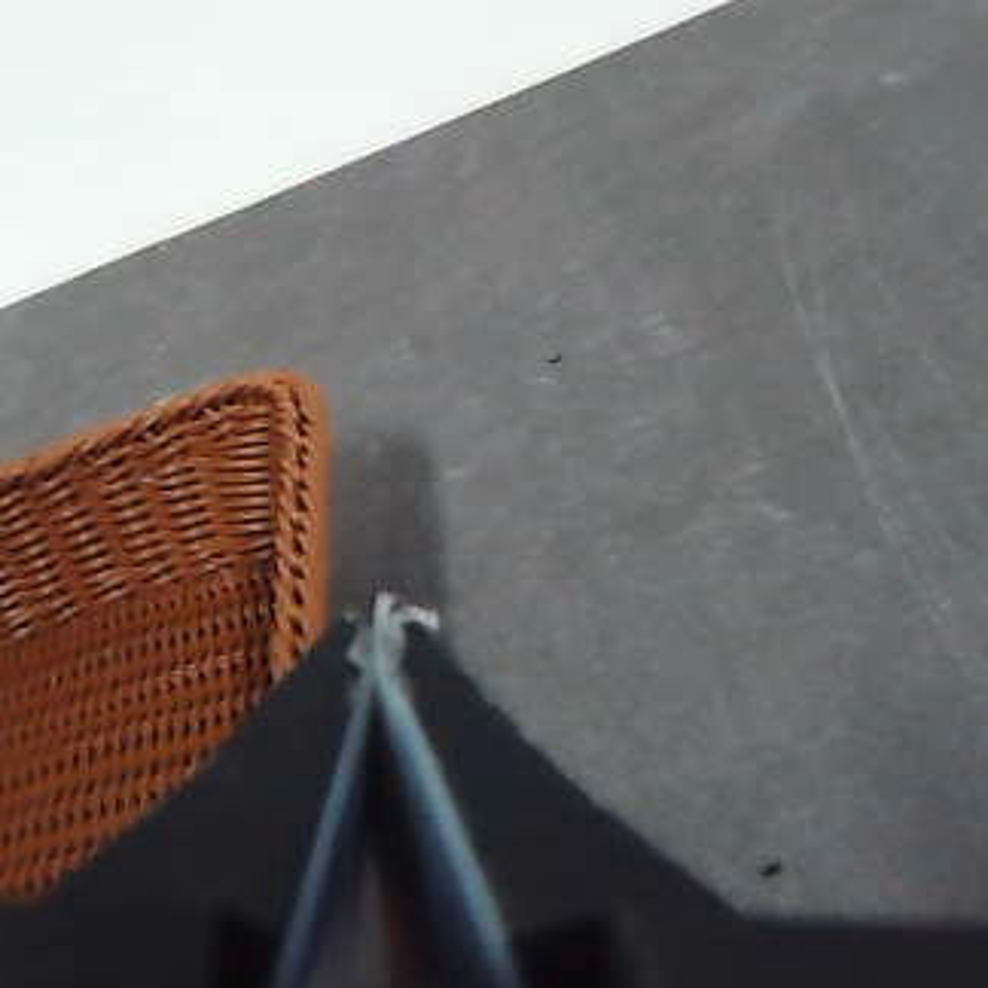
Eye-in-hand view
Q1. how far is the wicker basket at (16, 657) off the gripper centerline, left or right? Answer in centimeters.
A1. 12.8 to the left

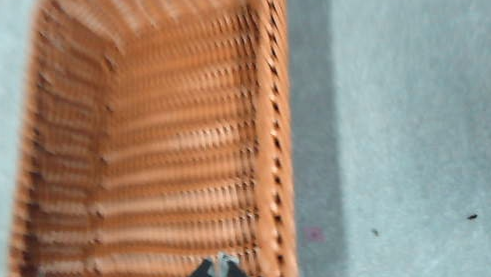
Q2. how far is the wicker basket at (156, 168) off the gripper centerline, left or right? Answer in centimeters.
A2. 4.8 to the left

